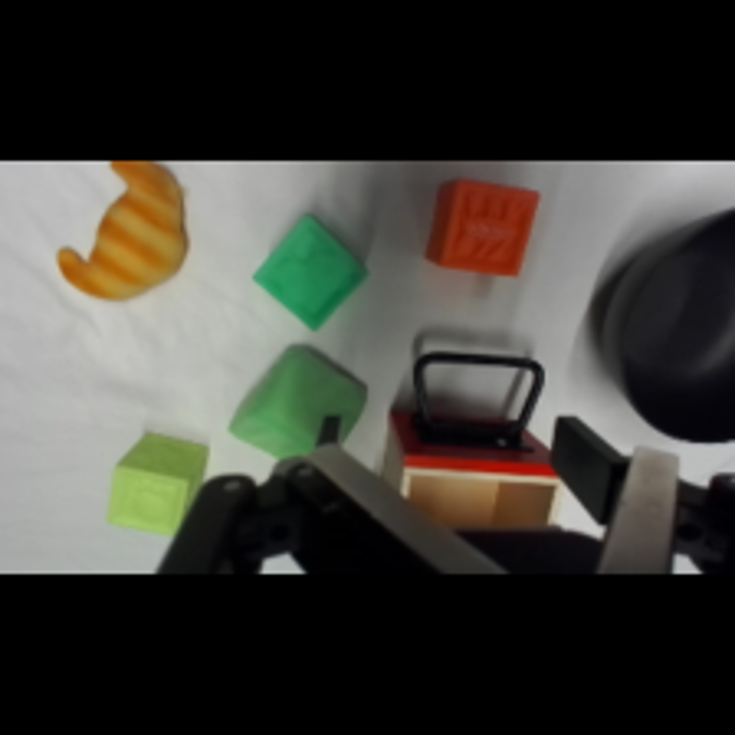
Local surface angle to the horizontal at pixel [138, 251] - 12 degrees
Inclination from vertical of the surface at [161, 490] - 87 degrees
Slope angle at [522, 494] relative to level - 86 degrees
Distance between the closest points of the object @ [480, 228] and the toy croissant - 0.179 metres
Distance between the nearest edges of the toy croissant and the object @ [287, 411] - 0.099 metres
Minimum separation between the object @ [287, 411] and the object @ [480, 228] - 0.112 metres
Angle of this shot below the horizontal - 72 degrees
